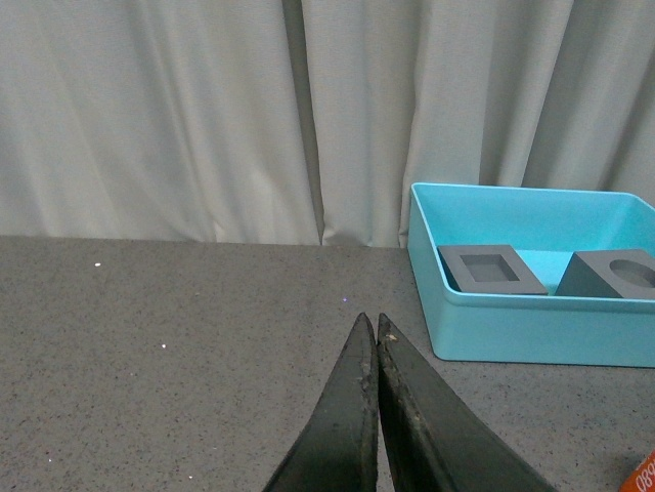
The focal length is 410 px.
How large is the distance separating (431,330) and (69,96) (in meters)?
0.523

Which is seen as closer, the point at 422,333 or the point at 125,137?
the point at 422,333

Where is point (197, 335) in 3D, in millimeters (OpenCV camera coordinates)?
(-147, 95, 463)

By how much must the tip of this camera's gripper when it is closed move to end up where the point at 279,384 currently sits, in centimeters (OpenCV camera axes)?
(-5.6, 11.2, 30.7)

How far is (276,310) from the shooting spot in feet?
1.653

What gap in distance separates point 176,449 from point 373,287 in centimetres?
30.1

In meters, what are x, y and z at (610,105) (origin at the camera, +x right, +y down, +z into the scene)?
(0.370, -0.191, 0.527)

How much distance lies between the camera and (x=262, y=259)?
0.592 meters

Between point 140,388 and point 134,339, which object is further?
point 134,339

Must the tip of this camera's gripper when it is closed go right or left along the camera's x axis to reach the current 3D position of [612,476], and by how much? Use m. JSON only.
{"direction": "right", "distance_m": 0.232}

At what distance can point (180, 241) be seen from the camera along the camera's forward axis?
62.4 cm

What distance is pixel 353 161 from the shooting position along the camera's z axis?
0.532 meters

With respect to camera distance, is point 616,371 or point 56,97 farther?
point 56,97

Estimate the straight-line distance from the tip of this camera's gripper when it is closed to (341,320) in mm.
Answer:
395

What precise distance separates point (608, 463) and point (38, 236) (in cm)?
76.9

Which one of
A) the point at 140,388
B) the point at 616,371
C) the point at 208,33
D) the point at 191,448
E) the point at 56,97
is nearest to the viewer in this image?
the point at 191,448

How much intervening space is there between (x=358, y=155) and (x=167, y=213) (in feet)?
0.945

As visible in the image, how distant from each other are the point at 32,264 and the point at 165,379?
31.0 centimetres

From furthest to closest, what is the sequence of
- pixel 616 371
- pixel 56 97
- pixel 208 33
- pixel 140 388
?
pixel 56 97
pixel 208 33
pixel 616 371
pixel 140 388

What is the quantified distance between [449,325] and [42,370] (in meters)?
0.415

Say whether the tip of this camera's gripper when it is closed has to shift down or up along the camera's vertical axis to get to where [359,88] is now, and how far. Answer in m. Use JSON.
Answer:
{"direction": "up", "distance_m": 0.216}

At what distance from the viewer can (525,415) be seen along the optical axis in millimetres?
387

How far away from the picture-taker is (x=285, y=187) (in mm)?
575

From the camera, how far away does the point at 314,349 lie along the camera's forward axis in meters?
0.452

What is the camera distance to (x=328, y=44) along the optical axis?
449 millimetres

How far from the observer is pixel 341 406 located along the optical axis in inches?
2.70

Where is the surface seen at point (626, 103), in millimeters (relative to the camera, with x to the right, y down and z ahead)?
(400, -198, 540)
